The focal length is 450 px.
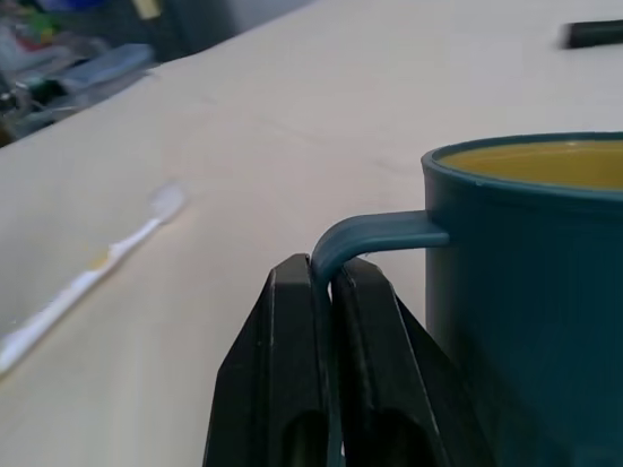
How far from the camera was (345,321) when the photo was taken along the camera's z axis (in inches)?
2.79

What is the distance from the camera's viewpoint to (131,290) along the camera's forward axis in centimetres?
26.7

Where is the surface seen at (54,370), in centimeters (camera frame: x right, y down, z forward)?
(-13.5, 7.2, 22.9)

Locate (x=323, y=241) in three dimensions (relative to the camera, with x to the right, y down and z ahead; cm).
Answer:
(0.2, 0.2, 8.8)

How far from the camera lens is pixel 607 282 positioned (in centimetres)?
6.6

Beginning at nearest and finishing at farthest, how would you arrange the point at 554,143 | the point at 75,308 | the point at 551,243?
1. the point at 551,243
2. the point at 554,143
3. the point at 75,308

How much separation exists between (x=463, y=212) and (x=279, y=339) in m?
0.04

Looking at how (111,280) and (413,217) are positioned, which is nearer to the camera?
(413,217)

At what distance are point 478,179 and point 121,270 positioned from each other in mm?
259

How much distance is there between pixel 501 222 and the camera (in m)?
0.07

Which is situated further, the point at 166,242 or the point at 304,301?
the point at 166,242

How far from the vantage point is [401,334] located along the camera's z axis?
6.8 centimetres

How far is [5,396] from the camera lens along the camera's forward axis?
0.730ft

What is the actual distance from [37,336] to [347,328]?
9.65 inches

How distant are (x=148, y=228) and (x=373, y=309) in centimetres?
26.5

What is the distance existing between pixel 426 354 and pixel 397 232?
2.5 centimetres

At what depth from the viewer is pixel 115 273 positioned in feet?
0.93

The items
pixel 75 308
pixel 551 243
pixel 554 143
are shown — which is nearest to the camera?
pixel 551 243

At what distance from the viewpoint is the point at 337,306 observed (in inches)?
3.04

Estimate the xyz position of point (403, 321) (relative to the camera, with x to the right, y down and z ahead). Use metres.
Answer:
(0.014, 0.014, 0.071)

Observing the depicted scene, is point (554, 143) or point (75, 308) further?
point (75, 308)

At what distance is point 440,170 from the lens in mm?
81

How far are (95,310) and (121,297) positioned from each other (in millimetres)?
16
